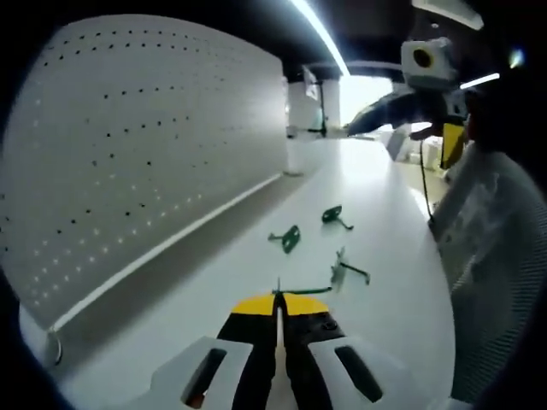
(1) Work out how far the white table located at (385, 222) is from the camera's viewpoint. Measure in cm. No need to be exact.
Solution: 26 cm
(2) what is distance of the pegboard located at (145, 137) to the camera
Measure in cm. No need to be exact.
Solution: 18 cm
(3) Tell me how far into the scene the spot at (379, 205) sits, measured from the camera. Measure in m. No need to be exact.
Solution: 0.32 m
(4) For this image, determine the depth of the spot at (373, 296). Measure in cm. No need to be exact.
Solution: 15 cm
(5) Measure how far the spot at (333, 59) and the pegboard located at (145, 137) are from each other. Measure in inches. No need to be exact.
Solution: 208 in
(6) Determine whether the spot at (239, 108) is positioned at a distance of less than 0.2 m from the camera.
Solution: no
